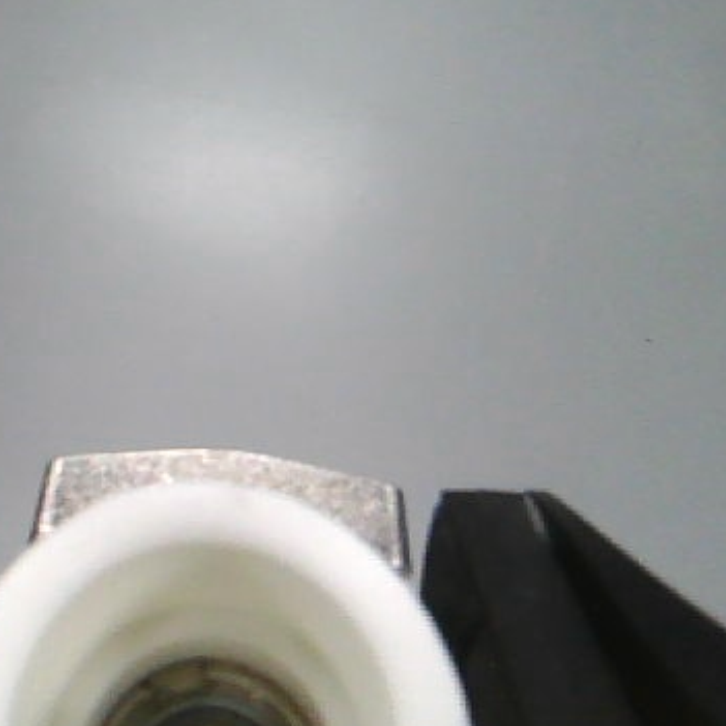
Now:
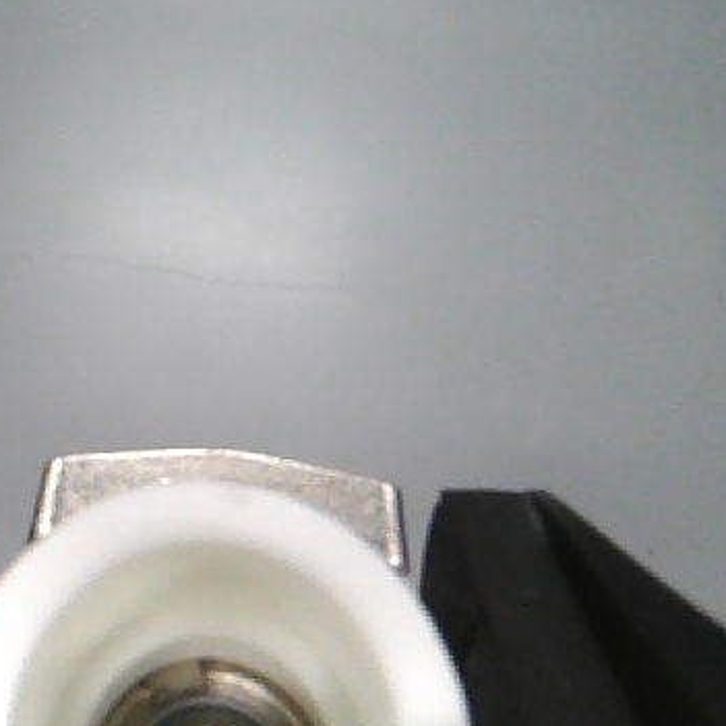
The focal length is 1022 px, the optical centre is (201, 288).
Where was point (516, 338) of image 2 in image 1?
[552, 359]
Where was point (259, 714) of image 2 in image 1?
moved
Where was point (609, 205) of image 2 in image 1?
[651, 230]
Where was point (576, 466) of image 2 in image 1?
[608, 490]
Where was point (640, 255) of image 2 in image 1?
[681, 281]
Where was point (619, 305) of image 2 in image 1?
[658, 330]
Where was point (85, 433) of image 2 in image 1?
[120, 433]
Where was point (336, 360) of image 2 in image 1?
[371, 373]
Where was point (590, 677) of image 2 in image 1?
on the gripper
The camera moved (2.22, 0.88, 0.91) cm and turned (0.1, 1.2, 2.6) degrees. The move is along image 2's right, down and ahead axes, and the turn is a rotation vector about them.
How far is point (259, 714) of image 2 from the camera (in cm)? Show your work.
Same point in image 1: it moved, so can't triangulate
Depth ≈ 16.4 cm
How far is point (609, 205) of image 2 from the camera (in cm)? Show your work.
Same point in image 1: (651, 230)
Lens distortion: small
With the camera's turn undone = (651, 230) rotated by (-0.1, -1.2, -2.6) degrees = (623, 213)
Parallax in x = 623 - 609 = 14 px
Pixels from centre = 623 - 201 = 422 px
Depth = (focal length · move right - pixels from centre · move ahead) / parallax = (1022 · 2.22 - 422 · 0.91) / 14 = (2268.84 - 384.02) / 14 = 1884.82 / 14 = 134.6 cm
